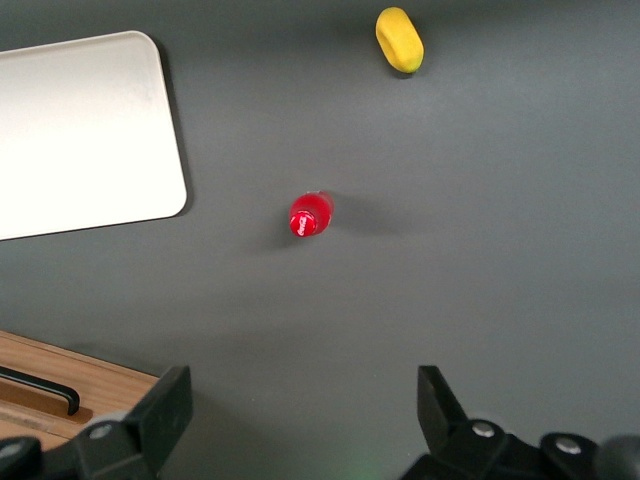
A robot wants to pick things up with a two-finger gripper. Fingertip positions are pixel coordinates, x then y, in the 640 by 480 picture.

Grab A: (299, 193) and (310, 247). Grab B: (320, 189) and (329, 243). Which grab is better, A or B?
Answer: A

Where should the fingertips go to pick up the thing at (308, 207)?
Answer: [[305, 192], [313, 246]]

